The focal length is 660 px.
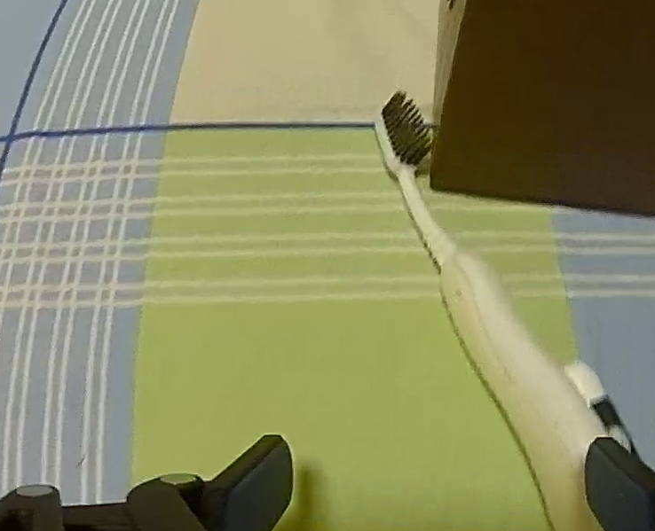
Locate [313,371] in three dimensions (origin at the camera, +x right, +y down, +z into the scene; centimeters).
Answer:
(-0.5, 3.3, 20.6)

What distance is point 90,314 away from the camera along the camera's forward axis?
8.52 inches

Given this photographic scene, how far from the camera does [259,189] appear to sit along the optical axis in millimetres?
239

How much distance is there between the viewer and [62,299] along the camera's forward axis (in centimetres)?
21.9

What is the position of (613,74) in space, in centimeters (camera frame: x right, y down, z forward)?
(8.0, -5.6, 17.2)

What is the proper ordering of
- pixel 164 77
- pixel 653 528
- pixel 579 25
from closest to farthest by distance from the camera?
pixel 653 528
pixel 579 25
pixel 164 77

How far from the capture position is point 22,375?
0.676 feet

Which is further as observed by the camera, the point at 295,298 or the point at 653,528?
the point at 295,298

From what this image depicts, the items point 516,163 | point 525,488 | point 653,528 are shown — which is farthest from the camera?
point 516,163

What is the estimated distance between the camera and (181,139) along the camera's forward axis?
0.250 metres

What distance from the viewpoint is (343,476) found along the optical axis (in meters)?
0.190

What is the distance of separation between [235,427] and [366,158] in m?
0.110

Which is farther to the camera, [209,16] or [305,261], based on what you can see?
[209,16]

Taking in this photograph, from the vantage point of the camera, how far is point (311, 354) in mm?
209

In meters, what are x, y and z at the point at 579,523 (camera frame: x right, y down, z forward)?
(0.070, 0.074, 0.169)

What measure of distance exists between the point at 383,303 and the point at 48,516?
5.74 inches

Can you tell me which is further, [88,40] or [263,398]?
[88,40]

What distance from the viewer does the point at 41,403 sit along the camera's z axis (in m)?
0.202

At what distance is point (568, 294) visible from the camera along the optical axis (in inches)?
8.56

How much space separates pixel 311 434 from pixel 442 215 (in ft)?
0.297

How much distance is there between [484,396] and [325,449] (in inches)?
2.07

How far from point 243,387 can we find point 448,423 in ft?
0.212

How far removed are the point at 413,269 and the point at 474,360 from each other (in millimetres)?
39
